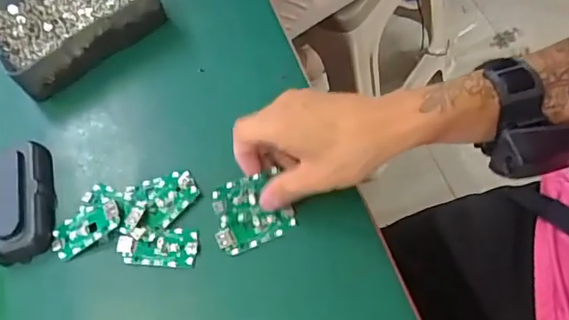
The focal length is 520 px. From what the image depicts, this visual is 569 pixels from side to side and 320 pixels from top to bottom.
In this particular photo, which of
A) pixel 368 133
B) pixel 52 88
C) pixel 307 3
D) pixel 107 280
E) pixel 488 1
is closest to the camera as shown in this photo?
pixel 368 133

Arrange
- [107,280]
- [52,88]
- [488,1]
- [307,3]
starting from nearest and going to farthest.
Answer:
[107,280]
[52,88]
[307,3]
[488,1]

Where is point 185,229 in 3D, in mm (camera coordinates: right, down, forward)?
(-81, 56, 424)

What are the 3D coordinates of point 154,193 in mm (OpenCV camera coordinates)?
(-109, 28, 437)

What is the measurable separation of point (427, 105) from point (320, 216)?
12.4 centimetres

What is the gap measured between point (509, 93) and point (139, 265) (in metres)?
0.308

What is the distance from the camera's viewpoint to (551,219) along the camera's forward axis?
50.7 centimetres

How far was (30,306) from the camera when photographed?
0.414 m

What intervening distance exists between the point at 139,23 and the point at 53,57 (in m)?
0.089

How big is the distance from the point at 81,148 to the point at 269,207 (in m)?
0.189

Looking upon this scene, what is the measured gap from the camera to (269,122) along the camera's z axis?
0.375m

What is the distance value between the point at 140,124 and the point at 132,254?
0.132 meters

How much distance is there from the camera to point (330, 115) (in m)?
0.367

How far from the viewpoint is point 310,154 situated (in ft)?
1.199

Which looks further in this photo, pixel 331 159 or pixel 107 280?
pixel 107 280

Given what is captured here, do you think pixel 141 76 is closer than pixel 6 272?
No

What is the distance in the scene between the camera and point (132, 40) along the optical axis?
527 millimetres

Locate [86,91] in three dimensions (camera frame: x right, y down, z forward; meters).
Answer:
(-0.192, -0.066, 0.503)

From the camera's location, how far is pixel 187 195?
0.434m

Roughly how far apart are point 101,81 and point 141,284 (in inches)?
8.36

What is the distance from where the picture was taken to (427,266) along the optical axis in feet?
1.798

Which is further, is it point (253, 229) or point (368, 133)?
point (253, 229)

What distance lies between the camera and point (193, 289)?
1.332ft
